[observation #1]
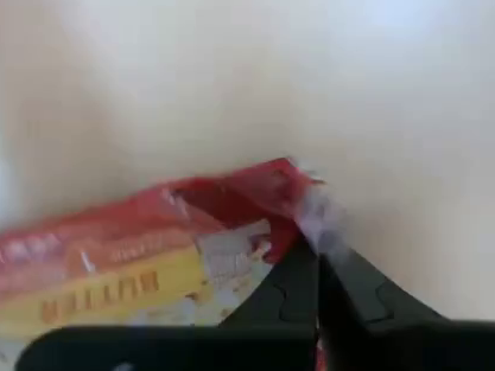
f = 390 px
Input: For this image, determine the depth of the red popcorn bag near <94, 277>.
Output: 121 mm
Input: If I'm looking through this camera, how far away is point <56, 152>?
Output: 124 mm
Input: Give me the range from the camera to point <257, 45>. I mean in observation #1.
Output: 113 mm
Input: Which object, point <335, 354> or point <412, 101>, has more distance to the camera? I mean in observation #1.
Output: Point <412, 101>
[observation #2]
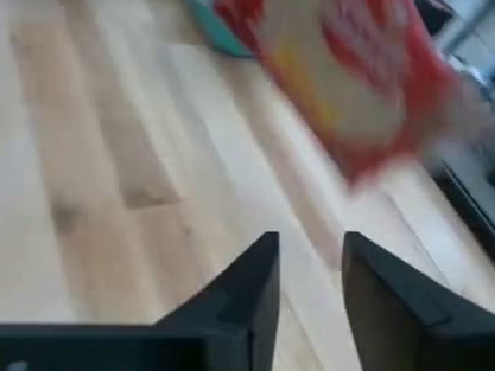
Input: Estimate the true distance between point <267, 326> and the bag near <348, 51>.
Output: 200 mm
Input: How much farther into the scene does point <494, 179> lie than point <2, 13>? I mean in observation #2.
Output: 2069 mm
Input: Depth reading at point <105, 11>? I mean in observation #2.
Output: 368 mm
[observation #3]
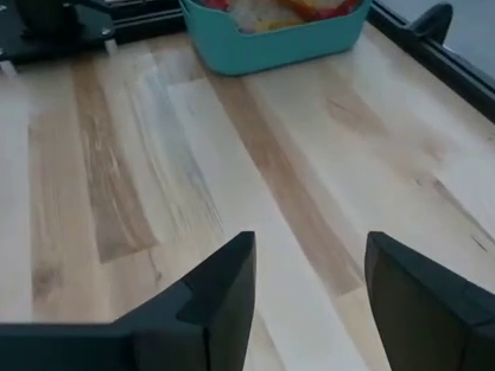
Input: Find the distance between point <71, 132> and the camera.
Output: 358 mm
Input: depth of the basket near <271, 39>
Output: 379 mm
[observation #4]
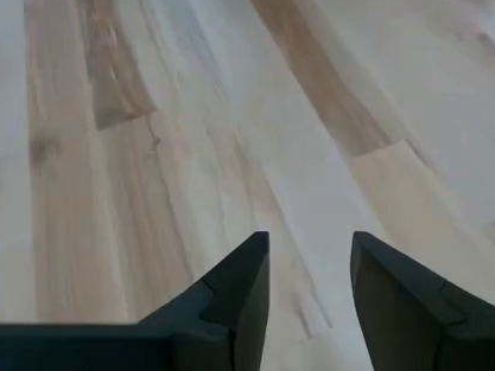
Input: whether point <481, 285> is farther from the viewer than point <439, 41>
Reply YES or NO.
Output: NO
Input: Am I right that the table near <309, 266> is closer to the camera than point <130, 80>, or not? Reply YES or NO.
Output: YES
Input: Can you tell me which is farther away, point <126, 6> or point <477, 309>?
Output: Point <126, 6>
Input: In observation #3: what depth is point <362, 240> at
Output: 270 mm
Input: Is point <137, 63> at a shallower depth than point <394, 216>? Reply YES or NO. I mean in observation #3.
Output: NO
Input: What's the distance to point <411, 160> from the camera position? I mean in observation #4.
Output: 206 mm
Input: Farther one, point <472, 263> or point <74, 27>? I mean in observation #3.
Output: Point <74, 27>
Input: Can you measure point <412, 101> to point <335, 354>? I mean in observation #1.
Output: 78 mm
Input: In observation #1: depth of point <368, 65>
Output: 113 mm
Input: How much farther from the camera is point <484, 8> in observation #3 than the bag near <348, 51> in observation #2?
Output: 2007 mm
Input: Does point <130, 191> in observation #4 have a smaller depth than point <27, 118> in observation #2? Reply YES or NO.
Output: YES
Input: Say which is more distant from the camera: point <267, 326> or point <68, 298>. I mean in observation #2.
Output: Point <68, 298>
